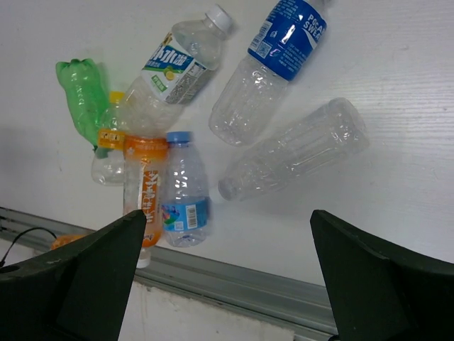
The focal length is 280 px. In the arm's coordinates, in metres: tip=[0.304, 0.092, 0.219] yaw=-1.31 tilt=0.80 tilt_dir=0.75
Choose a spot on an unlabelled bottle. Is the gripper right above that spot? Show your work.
Unlabelled bottle: at (298, 149)
Going straight down, the gripper lands at: (307, 165)
Error right in the image ≈ -0.012 m
Error up in the image ≈ 0.020 m
Image right, in the arm's axes = (cos(yaw), sin(yaw)) = (cos(-1.31), sin(-1.31)) = (0.258, -0.966)
Image up, in the arm's axes = (-sin(yaw), cos(yaw)) = (0.966, 0.258)
Move = error right × image right + error up × image up = -0.012 × (0.258, -0.966) + 0.020 × (0.966, 0.258) = (0.016, 0.017) m
Goal = tip + move = (0.304, 0.092) + (0.016, 0.017) = (0.320, 0.109) m
Distance to move = √(0.016² + 0.017²) = 0.023 m
Lined up (within 0.02 m)? 0.023 ≥ 0.02, so no
